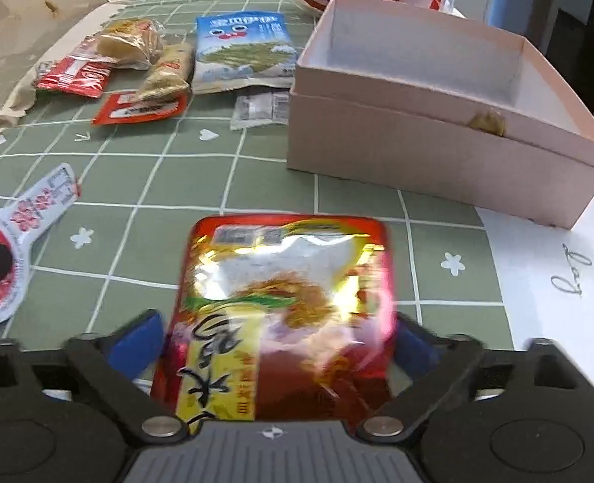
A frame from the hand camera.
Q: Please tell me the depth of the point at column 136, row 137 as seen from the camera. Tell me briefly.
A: Roughly 24.6 centimetres from the viewpoint.
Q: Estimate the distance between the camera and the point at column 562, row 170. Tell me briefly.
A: Estimated at 18.0 centimetres.
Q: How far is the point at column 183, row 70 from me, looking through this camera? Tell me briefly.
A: Roughly 26.4 centimetres from the viewpoint.
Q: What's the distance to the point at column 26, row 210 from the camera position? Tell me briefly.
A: Roughly 16.5 centimetres.
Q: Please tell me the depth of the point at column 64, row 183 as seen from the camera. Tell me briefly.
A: Approximately 19.4 centimetres.
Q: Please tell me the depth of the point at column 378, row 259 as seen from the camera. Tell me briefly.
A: Around 14.1 centimetres.
